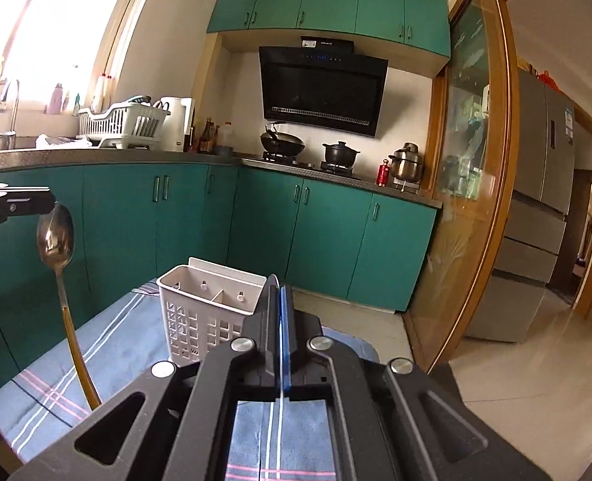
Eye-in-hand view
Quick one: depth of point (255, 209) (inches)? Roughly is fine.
It's 64 in away.
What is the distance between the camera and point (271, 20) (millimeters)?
Roughly 1323 mm from the viewpoint.
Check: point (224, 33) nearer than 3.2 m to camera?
Yes
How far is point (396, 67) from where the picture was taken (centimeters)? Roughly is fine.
Point (396, 67) sits about 163 cm away.
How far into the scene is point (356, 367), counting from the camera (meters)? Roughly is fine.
Somewhere near 0.07 m.
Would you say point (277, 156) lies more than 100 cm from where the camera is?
Yes
